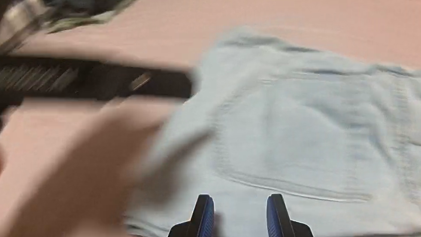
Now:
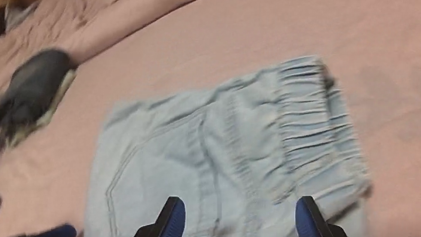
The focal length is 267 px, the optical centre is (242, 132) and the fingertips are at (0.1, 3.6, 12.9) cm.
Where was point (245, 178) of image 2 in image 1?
[404, 157]
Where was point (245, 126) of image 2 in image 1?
[416, 110]
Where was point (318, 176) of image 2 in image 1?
out of view
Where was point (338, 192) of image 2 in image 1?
out of view
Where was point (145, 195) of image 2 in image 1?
[271, 133]
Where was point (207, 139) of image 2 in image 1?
[370, 106]
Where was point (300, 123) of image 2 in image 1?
out of view
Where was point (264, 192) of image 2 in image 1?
out of view
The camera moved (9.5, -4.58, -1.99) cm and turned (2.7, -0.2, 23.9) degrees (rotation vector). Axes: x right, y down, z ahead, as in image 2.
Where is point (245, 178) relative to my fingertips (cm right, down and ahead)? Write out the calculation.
Match in image 1: (404, 157)
Lens distortion: too large to triangulate
Depth ~ 15.9 cm
Right of the camera = (x - centre x) * depth / focal length = (245 - 242) * 15.9 / 267 = 0.2 cm
Down from the camera = (y - centre y) * depth / focal length = (178 - 132) * 15.9 / 267 = 2.7 cm
From the fingertips = (right, down, depth) - fingertips = (0.2, 2.7, 15.9) - (0.1, 3.6, 12.9) = (0.1, -0.9, 3.0) cm
Is that point where the fingertips would close? no
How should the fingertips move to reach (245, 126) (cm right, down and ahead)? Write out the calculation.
Match in image 1: (416, 110)
Lens distortion: too large to triangulate
Depth ~ 17.5 cm
Right of the camera = (x - centre x) * depth / focal length = (245 - 242) * 17.5 / 267 = 0.2 cm
Down from the camera = (y - centre y) * depth / focal length = (126 - 132) * 17.5 / 267 = -0.4 cm
From the fingertips = (right, down, depth) - fingertips = (0.2, -0.4, 17.5) - (0.1, 3.6, 12.9) = (0.1, -4.0, 4.6) cm
Is that point where the fingertips would close? no
